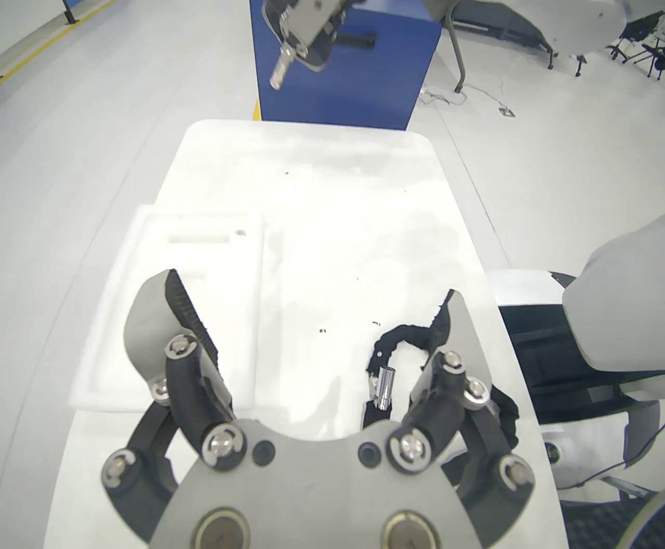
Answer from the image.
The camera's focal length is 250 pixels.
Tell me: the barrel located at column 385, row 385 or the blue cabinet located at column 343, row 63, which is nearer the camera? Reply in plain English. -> From the camera's viewpoint, the closer of the barrel located at column 385, row 385 and the blue cabinet located at column 343, row 63 is the barrel.
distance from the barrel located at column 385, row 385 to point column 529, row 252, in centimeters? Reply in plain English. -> Point column 529, row 252 lies at a distance from the barrel located at column 385, row 385 of about 148.7 cm.
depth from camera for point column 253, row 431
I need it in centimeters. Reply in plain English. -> Point column 253, row 431 lies at roughly 6.2 cm from the camera.
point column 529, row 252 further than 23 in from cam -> Yep.
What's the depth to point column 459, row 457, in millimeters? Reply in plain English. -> The distance between the lens and point column 459, row 457 is 273 mm.
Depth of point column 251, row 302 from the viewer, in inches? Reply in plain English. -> The camera sees point column 251, row 302 at a depth of 13.1 in.
